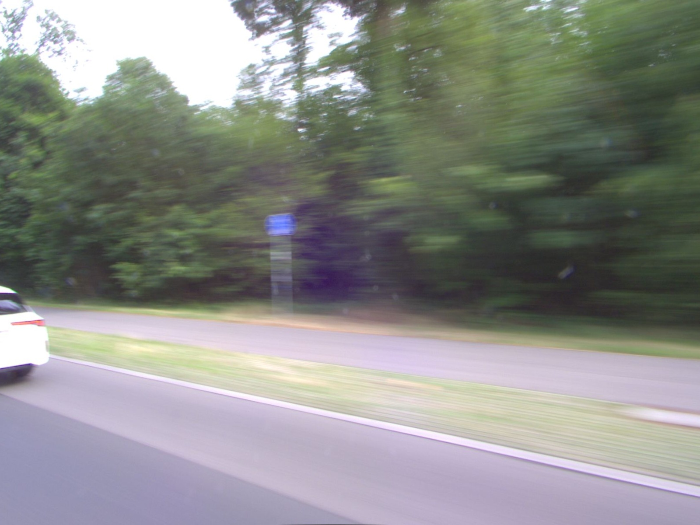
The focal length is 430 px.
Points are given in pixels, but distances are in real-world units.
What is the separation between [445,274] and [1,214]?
2292 cm

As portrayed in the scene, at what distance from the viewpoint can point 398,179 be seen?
502 inches

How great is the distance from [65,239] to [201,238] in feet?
26.8

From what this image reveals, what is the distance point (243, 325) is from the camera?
11900 mm

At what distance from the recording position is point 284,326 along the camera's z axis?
38.3 feet

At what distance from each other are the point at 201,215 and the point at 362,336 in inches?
365

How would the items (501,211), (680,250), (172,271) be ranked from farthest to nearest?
(172,271) > (501,211) > (680,250)

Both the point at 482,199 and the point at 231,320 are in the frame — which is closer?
the point at 482,199

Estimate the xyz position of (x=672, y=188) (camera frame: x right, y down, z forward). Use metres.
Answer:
(5.86, -1.29, 8.12)

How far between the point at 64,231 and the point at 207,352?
52.5ft

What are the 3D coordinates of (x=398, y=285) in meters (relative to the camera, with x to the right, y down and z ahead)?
(1.44, 0.66, 12.92)

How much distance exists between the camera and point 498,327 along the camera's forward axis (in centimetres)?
1091

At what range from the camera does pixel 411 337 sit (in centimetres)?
967

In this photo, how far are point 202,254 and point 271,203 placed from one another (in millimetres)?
3261

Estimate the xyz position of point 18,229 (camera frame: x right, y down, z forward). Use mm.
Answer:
(-17409, -1694, 21832)

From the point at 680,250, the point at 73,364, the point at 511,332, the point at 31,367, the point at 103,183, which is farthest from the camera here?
the point at 103,183

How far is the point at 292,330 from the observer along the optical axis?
10983mm

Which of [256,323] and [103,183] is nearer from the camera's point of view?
[256,323]

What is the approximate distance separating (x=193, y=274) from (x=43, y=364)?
10.6 metres

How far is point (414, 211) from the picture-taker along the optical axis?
38.7 feet

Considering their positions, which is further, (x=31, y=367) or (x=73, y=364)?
(x=73, y=364)

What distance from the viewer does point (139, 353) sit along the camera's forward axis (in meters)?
7.99

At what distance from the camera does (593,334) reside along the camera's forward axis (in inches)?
370
